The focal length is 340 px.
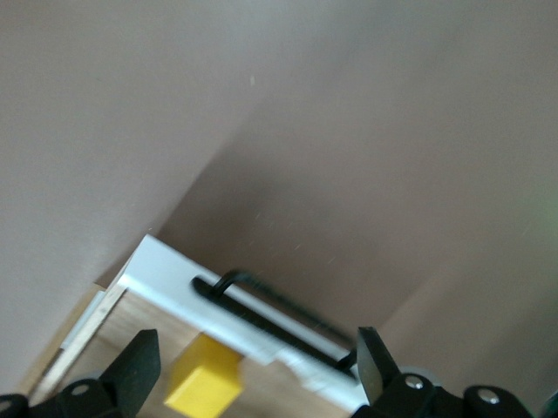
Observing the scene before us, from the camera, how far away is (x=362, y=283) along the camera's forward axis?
1.606 feet

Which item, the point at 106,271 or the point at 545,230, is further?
the point at 545,230

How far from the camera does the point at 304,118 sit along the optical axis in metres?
0.401

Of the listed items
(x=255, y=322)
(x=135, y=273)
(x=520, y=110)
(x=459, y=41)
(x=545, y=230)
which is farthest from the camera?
(x=545, y=230)

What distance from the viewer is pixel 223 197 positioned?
1.368ft

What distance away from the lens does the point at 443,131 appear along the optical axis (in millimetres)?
431

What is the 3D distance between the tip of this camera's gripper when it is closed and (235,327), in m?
0.116

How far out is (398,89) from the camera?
1.330ft

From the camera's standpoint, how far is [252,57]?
0.371 meters

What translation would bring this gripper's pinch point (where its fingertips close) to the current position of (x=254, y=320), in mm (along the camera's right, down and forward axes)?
(-13, 36, 129)

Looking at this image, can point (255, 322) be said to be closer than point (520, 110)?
Yes

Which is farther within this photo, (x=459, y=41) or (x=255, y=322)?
(x=459, y=41)

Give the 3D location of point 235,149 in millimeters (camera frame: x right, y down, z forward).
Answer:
(-54, -73, 401)

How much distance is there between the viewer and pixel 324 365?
0.314 m

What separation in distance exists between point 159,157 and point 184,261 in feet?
0.480

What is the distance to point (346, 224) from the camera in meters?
0.454

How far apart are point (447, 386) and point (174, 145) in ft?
1.955

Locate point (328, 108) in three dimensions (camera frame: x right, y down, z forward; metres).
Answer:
(0.056, -0.122, 0.401)

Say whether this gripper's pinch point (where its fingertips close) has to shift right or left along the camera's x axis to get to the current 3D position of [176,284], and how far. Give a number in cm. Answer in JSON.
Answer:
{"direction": "left", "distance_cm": 7.2}

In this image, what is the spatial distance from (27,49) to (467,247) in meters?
0.597

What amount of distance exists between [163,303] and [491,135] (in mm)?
446

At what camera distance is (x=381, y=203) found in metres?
0.452

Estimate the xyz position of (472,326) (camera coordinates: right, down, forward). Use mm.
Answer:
(314, 190, 547)

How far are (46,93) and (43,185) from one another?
102 mm

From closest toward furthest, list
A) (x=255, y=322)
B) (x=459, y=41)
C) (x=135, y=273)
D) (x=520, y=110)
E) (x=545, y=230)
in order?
1. (x=135, y=273)
2. (x=255, y=322)
3. (x=459, y=41)
4. (x=520, y=110)
5. (x=545, y=230)

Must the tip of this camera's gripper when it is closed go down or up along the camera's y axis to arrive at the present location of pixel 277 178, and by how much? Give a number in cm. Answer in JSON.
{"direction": "up", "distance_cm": 10.0}

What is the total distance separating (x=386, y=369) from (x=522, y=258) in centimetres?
52.6
